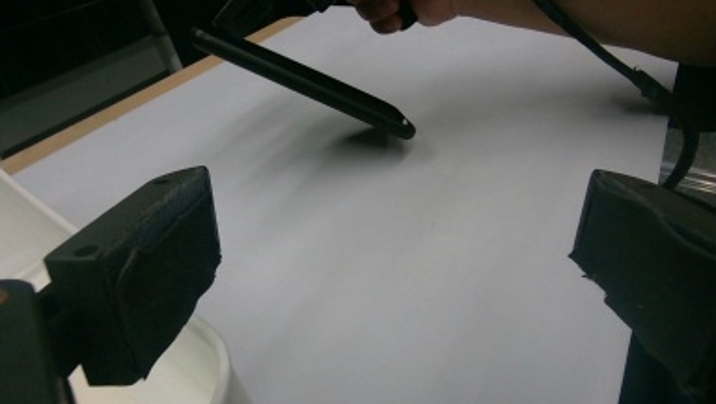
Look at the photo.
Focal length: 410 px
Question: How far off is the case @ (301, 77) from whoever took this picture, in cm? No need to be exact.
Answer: About 30 cm

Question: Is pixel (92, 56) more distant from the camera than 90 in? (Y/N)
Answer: N

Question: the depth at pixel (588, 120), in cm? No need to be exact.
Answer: About 33 cm

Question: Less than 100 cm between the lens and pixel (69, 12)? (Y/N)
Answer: N

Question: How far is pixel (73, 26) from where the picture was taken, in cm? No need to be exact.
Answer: About 162 cm

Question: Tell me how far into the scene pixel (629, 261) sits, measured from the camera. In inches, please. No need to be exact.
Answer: About 3 in

